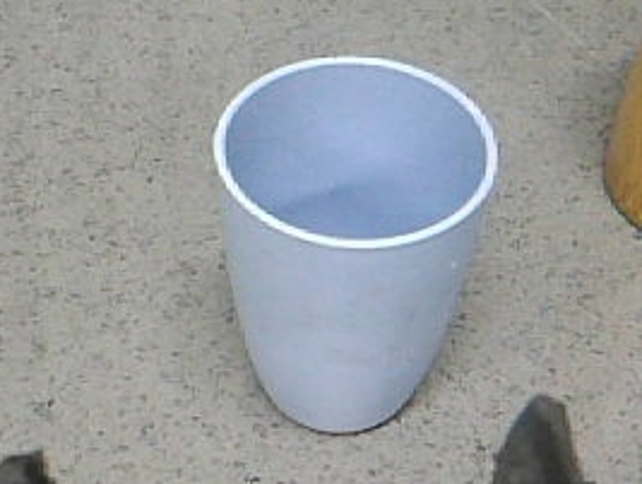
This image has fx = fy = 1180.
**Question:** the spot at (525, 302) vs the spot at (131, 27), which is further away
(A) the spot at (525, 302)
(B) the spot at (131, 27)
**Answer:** (B)

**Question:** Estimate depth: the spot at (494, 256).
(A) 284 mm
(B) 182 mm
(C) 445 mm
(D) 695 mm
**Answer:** (C)

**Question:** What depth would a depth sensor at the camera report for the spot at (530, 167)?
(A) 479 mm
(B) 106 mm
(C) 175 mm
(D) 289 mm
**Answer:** (A)

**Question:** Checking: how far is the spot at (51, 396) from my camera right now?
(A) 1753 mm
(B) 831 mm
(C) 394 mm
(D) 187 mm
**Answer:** (C)

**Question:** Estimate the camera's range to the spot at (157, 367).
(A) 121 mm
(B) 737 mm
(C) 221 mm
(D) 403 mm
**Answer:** (D)

